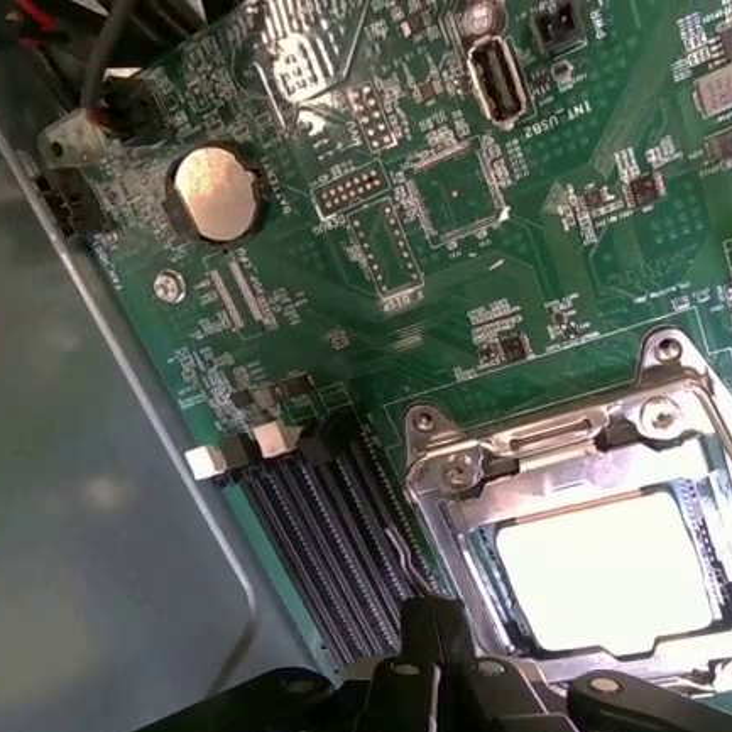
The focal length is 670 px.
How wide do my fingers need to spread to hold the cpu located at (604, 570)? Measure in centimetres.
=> The cpu located at (604, 570) is approximately 4 centimetres in width.
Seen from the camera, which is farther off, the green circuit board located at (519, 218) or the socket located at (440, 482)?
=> Depth comparison of the green circuit board located at (519, 218) and the socket located at (440, 482): the farther is the socket.
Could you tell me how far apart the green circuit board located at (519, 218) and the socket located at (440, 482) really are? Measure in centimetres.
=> Taking depth into account, the green circuit board located at (519, 218) and the socket located at (440, 482) are 6 centimetres apart.
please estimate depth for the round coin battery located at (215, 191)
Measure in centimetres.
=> The round coin battery located at (215, 191) has a depth from the camera of 15 centimetres.
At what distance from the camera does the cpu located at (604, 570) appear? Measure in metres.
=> Measured from the camera, the cpu located at (604, 570) is 0.16 metres away.
